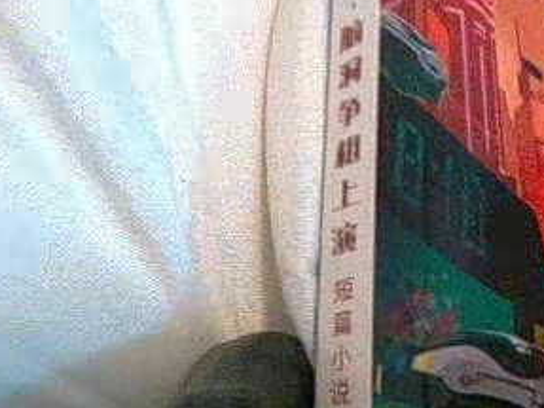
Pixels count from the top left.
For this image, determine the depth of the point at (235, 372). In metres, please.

0.086 m.

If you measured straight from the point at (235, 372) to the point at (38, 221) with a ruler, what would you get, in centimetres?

2.7 cm.

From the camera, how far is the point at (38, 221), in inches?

3.5 in.

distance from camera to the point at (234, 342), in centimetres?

9.6 cm.

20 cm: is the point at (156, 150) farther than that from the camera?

No.

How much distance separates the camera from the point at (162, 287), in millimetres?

96 mm.

